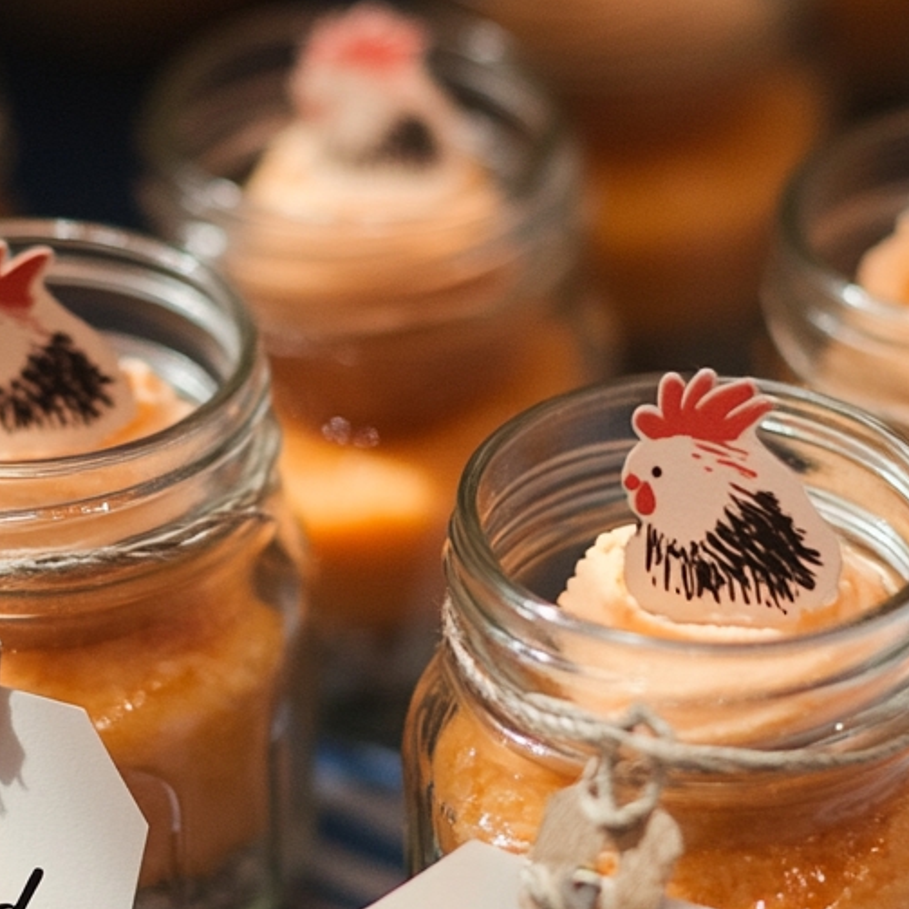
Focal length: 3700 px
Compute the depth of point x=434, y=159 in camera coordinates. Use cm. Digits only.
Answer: 55.2
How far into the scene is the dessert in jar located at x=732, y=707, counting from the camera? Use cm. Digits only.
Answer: 42.7
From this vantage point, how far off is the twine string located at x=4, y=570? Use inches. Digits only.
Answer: 18.2
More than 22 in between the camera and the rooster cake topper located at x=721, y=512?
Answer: No
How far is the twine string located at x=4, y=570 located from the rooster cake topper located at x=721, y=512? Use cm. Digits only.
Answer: 9.1
